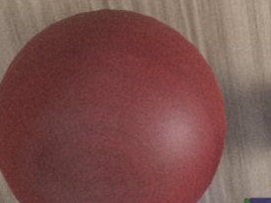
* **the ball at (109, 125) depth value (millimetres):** 144
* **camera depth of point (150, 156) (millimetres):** 147
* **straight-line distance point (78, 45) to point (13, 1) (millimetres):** 59
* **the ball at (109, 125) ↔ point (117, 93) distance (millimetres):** 8
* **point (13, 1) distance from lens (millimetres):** 201
